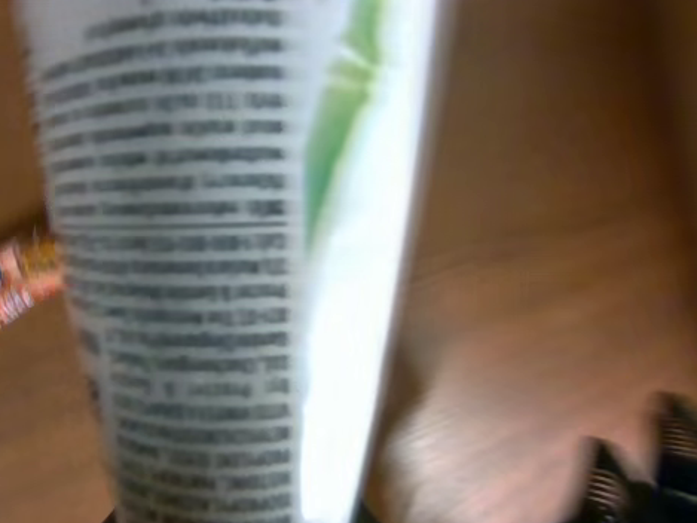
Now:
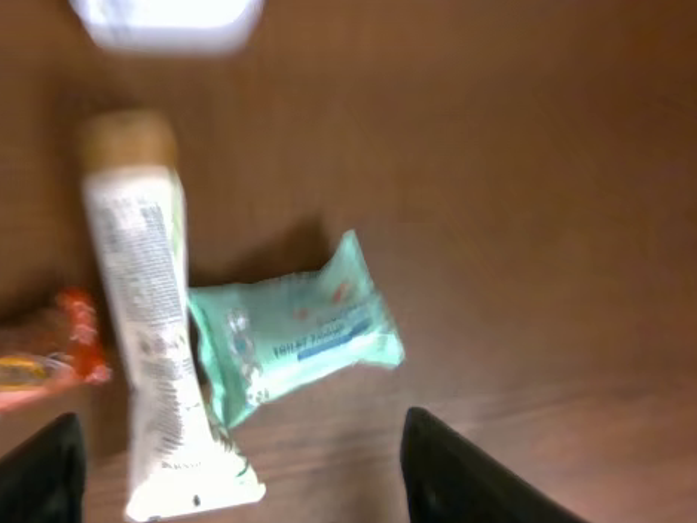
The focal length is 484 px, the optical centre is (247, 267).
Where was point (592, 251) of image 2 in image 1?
[460, 146]
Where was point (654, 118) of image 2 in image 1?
[486, 40]
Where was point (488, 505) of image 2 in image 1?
on the gripper
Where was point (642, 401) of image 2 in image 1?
[522, 262]
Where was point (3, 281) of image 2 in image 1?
out of view
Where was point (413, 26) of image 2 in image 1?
out of view
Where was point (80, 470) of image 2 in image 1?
on the gripper
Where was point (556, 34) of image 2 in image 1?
out of view
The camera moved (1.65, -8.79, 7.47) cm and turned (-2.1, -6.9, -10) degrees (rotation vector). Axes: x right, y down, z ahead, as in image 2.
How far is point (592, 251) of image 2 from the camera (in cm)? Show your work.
In image 1: (460, 146)
Lens distortion: small
Corrected for the turn = (460, 146) rotated by (2.1, 6.9, 10) degrees = (557, 166)
Shift in y = 166 − 251 = -85 px
Pixels from centre = 166 − 267 = -101 px
Depth = (focal length × move down − pixels from centre × move ahead) / shift = (484 × (-8.79) − (-101) × 7.47) / (-85) = (-4254.36 − (-754.47)) / (-85) = -3499.89 / (-85) = 41.2 cm
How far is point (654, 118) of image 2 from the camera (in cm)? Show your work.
In image 1: (486, 40)
Lens distortion: small
Corrected for the turn = (486, 40) rotated by (2.1, 6.9, 10) degrees = (611, 54)
Shift in y = 54 − 118 = -64 px
Pixels from centre = 54 − 267 = -213 px
Depth = (focal length × move down − pixels from centre × move ahead) / shift = (484 × (-8.79) − (-213) × 7.47) / (-64) = (-4254.36 − (-1591.11)) / (-64) = -2663.25 / (-64) = 41.6 cm
